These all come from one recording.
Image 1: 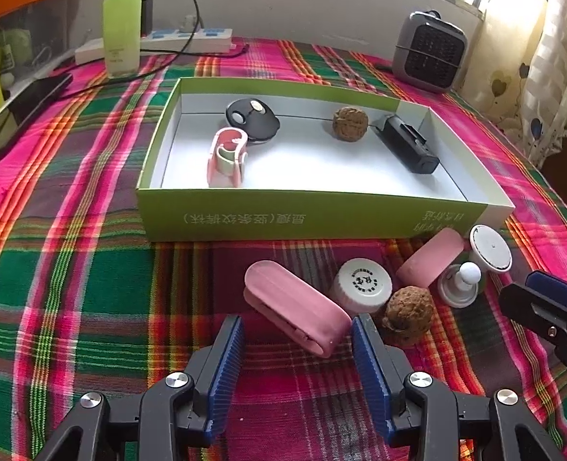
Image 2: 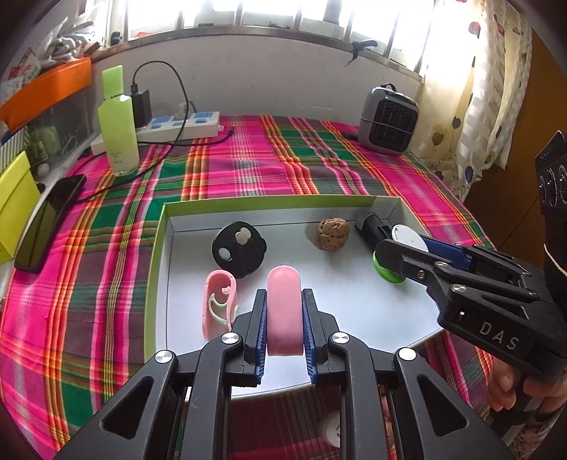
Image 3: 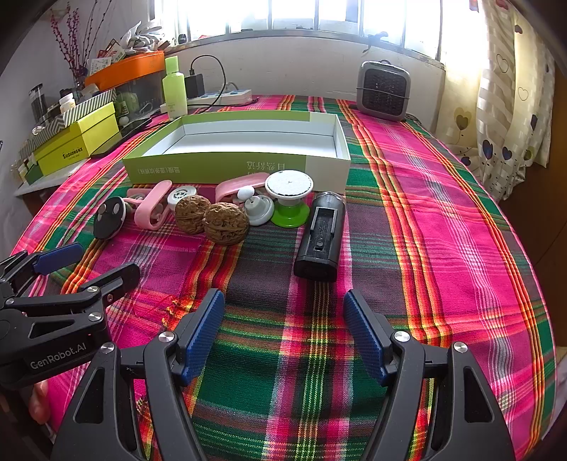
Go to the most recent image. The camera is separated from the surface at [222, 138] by 283 millimetres.
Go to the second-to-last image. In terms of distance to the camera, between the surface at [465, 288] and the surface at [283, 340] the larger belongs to the surface at [283, 340].
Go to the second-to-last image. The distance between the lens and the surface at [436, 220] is 266 millimetres.
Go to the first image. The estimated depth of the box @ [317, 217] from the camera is 149 millimetres.
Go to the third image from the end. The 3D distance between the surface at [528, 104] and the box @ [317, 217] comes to 652 millimetres.
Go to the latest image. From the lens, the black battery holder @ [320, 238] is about 130 millimetres away.
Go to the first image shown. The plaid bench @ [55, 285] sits 121 millimetres from the camera.
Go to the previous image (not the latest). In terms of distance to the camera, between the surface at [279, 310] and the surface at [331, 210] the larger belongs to the surface at [331, 210].
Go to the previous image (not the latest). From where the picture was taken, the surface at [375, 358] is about 65 millimetres away.
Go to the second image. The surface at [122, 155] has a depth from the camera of 220 millimetres.
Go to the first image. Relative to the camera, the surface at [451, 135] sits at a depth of 233 millimetres.
